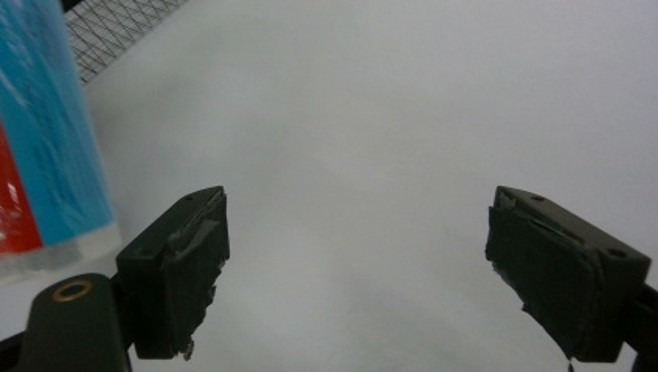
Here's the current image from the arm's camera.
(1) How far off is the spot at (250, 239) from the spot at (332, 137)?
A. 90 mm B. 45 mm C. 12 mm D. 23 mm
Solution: A. 90 mm
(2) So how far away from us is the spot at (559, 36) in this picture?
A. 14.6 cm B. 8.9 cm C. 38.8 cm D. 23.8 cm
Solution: D. 23.8 cm
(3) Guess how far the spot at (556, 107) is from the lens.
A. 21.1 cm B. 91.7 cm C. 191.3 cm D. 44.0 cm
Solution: A. 21.1 cm
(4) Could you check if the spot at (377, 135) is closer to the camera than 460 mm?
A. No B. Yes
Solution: B. Yes
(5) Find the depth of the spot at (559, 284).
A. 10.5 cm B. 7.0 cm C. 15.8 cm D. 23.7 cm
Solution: B. 7.0 cm
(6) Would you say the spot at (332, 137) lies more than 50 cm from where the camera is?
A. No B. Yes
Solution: A. No
